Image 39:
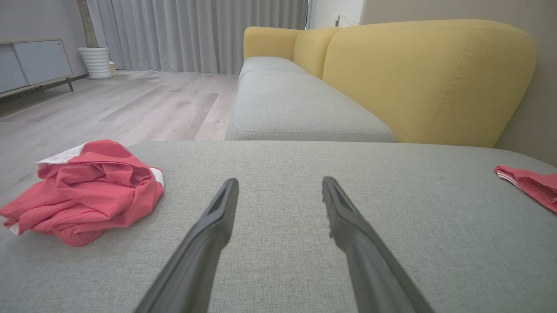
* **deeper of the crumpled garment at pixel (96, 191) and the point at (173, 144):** point at (173, 144)
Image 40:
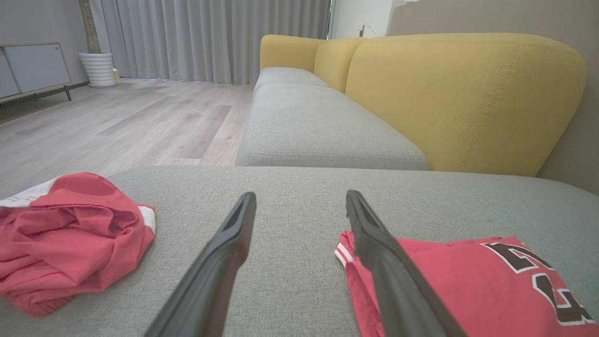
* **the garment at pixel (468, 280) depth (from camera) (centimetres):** 19
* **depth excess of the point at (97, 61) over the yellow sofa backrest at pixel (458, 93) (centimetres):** 186
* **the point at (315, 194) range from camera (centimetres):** 36
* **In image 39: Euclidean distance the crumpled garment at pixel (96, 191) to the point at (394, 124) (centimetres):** 85
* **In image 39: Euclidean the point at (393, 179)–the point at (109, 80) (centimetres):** 346
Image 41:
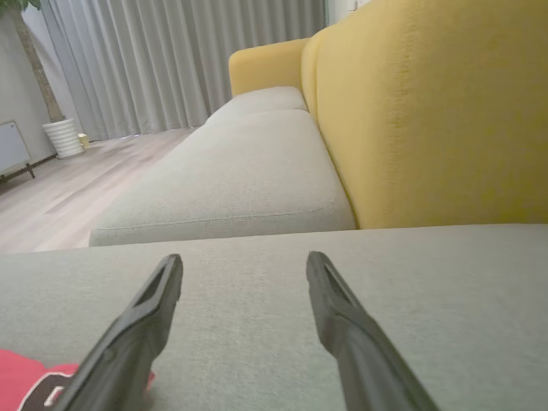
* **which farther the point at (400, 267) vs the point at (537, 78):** point at (537, 78)
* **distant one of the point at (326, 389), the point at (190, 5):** point at (190, 5)
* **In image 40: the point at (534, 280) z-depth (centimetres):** 19
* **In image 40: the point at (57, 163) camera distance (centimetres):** 108
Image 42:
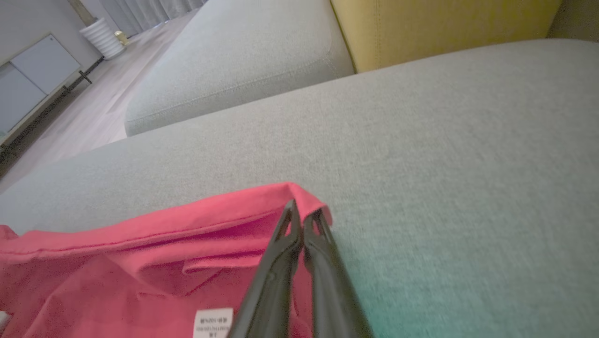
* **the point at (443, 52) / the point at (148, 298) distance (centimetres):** 50
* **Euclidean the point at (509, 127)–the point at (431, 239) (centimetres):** 13
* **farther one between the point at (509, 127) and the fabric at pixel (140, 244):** point at (509, 127)
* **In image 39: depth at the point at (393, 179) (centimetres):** 35
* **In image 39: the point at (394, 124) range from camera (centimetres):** 78
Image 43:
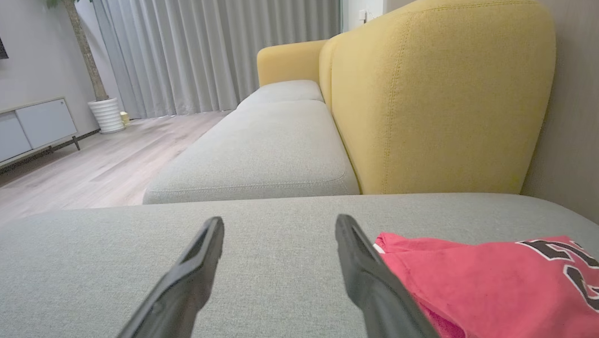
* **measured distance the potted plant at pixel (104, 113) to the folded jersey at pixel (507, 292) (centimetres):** 389
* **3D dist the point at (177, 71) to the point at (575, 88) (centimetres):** 405
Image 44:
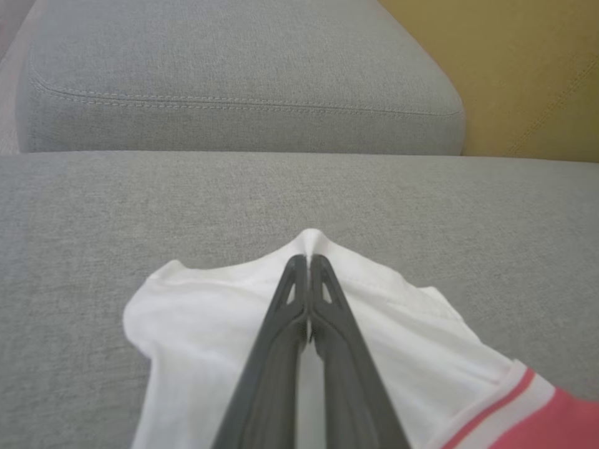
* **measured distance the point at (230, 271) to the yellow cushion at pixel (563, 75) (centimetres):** 49
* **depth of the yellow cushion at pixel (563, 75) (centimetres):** 38
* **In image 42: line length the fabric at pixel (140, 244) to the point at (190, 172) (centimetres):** 13
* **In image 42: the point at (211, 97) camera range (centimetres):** 48
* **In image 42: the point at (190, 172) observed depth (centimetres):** 25
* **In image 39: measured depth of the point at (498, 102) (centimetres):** 60
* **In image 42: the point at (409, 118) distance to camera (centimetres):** 22
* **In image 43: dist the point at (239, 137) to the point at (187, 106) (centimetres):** 338
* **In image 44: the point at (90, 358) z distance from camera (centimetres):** 11
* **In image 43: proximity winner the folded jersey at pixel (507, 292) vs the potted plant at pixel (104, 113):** folded jersey
